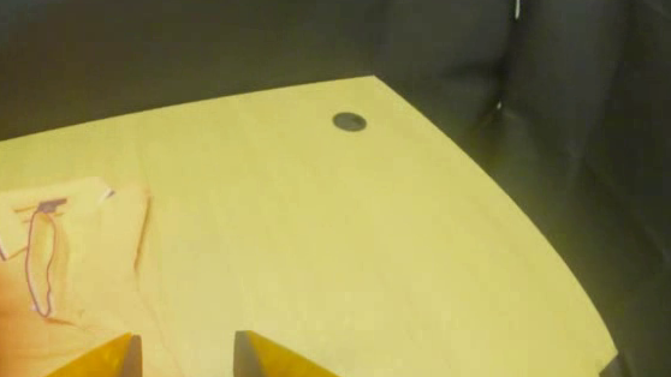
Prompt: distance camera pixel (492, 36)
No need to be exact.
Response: 663 mm.

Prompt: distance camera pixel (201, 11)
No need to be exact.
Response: 507 mm.

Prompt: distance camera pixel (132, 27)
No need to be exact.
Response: 472 mm.

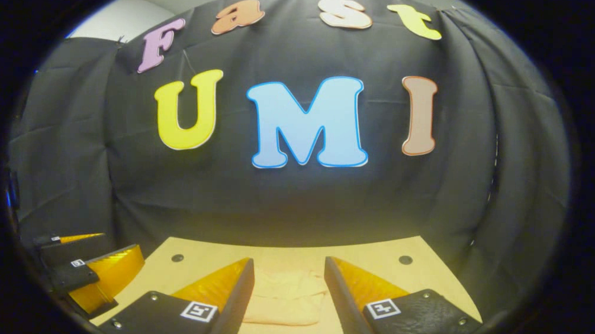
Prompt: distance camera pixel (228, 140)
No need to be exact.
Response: 636 mm.

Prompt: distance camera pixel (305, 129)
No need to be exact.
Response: 596 mm.

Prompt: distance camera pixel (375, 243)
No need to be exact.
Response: 730 mm.

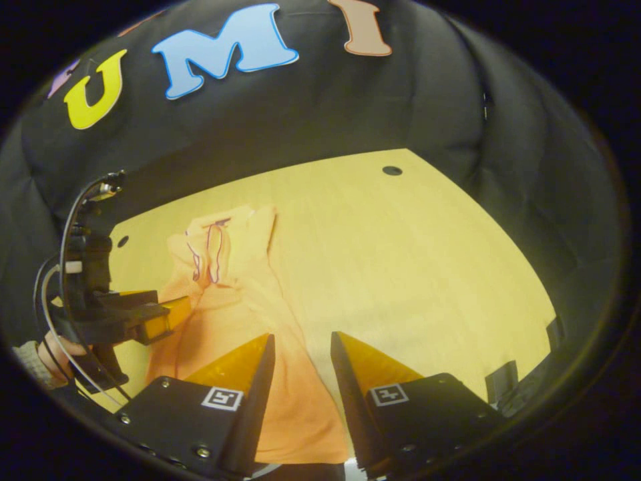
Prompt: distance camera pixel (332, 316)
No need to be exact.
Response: 274 mm.

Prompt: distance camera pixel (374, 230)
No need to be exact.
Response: 392 mm.

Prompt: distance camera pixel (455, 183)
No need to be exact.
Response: 597 mm.

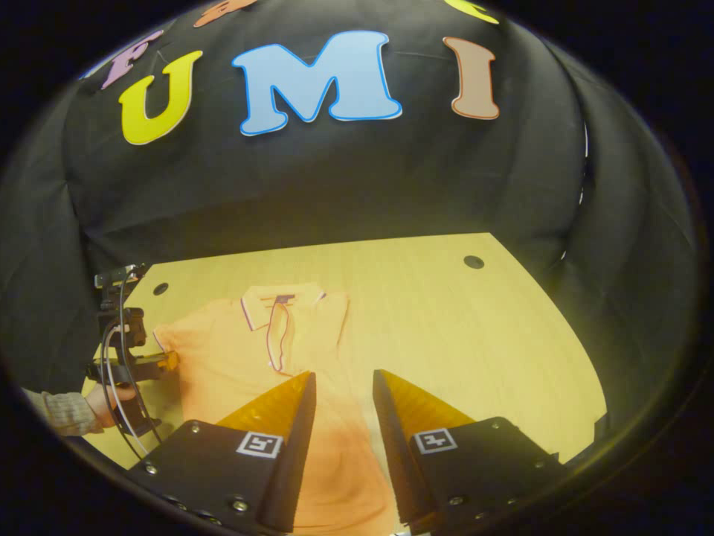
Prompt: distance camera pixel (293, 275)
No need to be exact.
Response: 552 mm.

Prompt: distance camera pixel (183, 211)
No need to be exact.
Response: 537 mm.

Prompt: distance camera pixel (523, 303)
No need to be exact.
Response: 420 mm.

